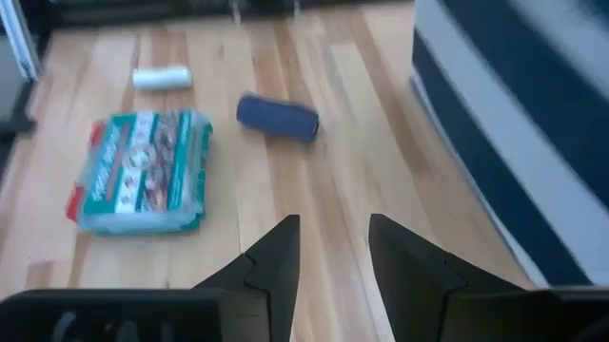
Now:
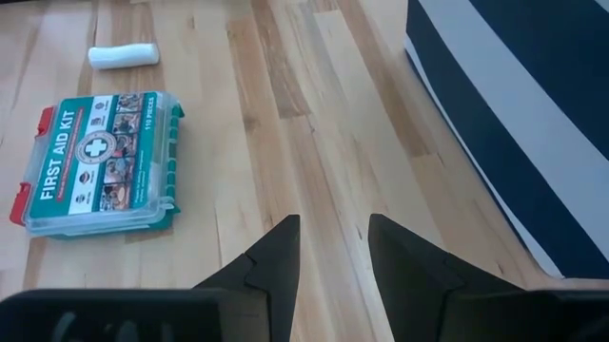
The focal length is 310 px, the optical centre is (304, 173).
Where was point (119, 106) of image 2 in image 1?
[159, 123]
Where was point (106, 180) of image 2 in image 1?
[147, 186]
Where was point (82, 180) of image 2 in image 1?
[127, 185]
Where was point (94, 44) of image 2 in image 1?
[137, 68]
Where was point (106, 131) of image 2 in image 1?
[148, 144]
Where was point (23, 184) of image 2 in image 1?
[77, 187]
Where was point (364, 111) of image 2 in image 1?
[373, 132]
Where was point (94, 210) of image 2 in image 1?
[137, 210]
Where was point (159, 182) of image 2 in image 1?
[191, 189]
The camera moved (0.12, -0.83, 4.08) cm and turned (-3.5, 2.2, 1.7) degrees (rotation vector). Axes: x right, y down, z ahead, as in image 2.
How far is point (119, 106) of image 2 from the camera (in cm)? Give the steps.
In image 1: (159, 123)
Lens distortion: small
Without the rotation = (159, 123) rotated by (3.5, -2.2, -1.7) degrees = (141, 107)
Shift in x = 141 - 119 = 22 px
Pixels from centre = 141 - 304 = -163 px
Depth = (focal length * move right - pixels from centre * move ahead) / shift = (310 * 0.12 - (-163) * 4.08) / 22 = (37.2 - (-665.04)) / 22 = 702.24 / 22 = 31.9 cm
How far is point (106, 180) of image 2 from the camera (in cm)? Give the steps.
In image 1: (147, 186)
Lens distortion: small
Without the rotation = (147, 186) rotated by (3.5, -2.2, -1.7) degrees = (132, 172)
Shift in x = 132 - 106 = 26 px
Pixels from centre = 132 - 304 = -172 px
Depth = (focal length * move right - pixels from centre * move ahead) / shift = (310 * 0.12 - (-172) * 4.08) / 26 = (37.2 - (-701.76)) / 26 = 738.96 / 26 = 28.4 cm
